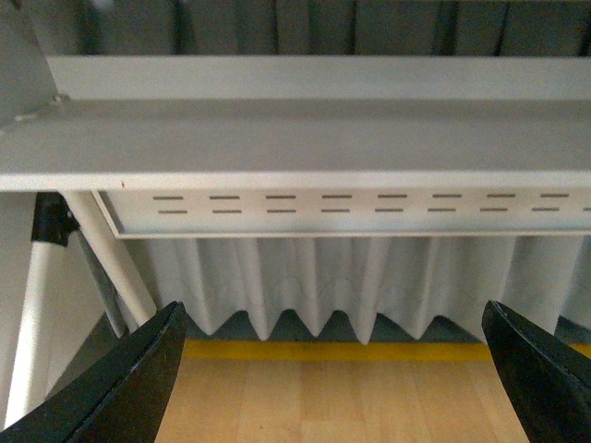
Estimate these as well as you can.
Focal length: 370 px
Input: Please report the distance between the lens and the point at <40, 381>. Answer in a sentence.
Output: The range from the camera to the point at <40, 381> is 44.4 cm.
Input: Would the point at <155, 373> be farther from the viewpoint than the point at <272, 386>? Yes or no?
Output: No
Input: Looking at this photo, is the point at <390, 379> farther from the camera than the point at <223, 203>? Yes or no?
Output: Yes
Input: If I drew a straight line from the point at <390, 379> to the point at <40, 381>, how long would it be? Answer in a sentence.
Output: The vector from the point at <390, 379> to the point at <40, 381> has a length of 60.3 cm.
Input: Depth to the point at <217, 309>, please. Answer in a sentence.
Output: The estimated depth of the point at <217, 309> from the camera is 78.1 cm.
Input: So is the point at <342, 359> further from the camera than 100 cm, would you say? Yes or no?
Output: No
